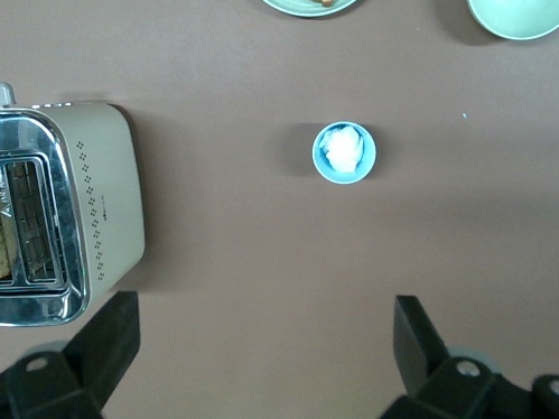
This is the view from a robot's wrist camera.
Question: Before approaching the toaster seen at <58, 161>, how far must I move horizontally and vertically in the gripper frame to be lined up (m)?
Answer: Left: 0.244 metres, up: 0.028 metres

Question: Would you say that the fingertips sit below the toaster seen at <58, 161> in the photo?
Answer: Yes

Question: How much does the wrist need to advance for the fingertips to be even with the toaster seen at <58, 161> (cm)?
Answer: 30.3 centimetres

